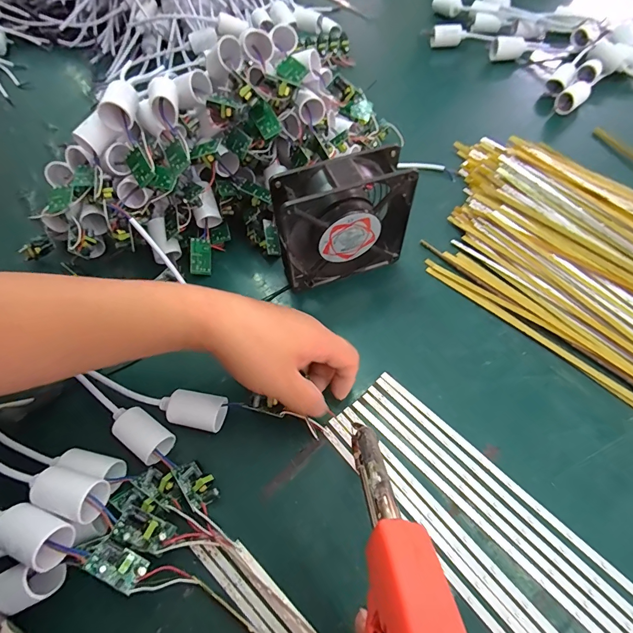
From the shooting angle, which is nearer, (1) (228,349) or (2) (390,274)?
(1) (228,349)

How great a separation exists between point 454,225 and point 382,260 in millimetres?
100

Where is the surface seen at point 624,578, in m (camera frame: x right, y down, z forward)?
(0.214, 0.182, 0.264)

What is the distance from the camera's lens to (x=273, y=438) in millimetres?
321

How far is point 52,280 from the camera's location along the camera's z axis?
0.854 feet

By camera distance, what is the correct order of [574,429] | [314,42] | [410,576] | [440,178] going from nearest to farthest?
1. [410,576]
2. [574,429]
3. [440,178]
4. [314,42]

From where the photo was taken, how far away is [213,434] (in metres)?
0.32

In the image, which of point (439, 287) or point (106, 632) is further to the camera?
point (439, 287)

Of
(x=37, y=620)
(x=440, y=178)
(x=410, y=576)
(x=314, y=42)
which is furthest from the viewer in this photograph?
(x=314, y=42)

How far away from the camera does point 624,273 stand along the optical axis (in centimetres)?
36.4

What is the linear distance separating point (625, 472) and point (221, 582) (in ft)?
1.04

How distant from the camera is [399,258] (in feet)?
1.35

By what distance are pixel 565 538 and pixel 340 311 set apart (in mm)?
252

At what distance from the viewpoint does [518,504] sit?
0.29 metres

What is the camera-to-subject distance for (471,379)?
1.118 feet

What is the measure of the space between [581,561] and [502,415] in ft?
0.35

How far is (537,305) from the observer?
0.37 meters

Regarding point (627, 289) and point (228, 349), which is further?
point (627, 289)

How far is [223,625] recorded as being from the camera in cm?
25.7

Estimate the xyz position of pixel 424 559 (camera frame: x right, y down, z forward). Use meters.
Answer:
(0.048, 0.109, 0.171)

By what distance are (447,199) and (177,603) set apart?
46.2cm

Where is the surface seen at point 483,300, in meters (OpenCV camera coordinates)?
(0.167, -0.017, 0.381)

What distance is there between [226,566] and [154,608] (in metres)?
0.05
